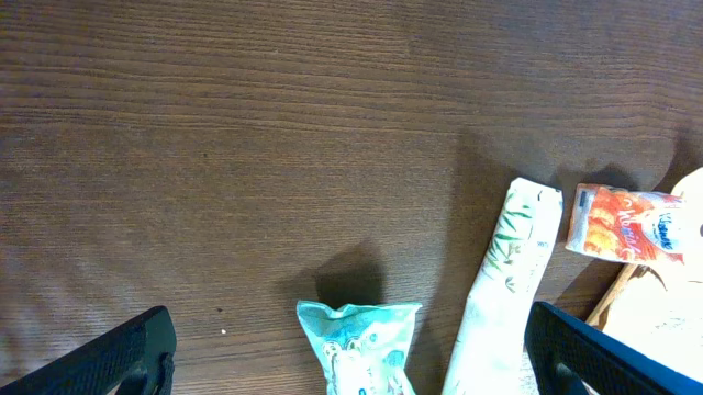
Input: Would you disagree or agree with calling it a mistake to say the white Pantene tube is right of the gripper from the camera's view?
Output: Disagree.
Input: Explaining to a person looking back at the camera: is the white Pantene tube on their left or right relative to the orange packet @ (628,228)?
Output: Right.
Input: If you ran np.fliplr on the photo, which side would the orange packet @ (628,228) appear on, left or right?
Output: Left.
Input: If your eyes travel down the frame, which of the orange packet @ (628,228) or the white Pantene tube is the final one they meet?
Output: The white Pantene tube.
